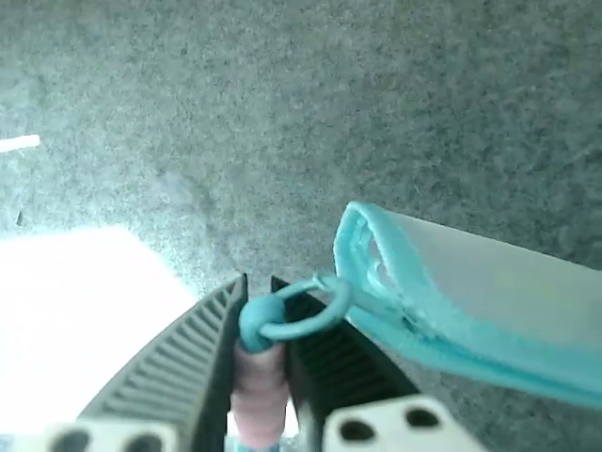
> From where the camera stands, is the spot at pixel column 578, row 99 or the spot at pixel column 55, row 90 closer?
the spot at pixel column 578, row 99
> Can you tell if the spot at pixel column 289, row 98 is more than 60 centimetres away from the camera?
no
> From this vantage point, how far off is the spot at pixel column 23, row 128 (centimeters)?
about 29.5 centimetres
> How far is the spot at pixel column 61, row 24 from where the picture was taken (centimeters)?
about 29.0 centimetres
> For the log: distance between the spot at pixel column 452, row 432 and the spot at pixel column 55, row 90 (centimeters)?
about 32.1 centimetres
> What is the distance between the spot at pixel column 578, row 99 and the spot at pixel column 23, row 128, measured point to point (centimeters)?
about 34.5 centimetres
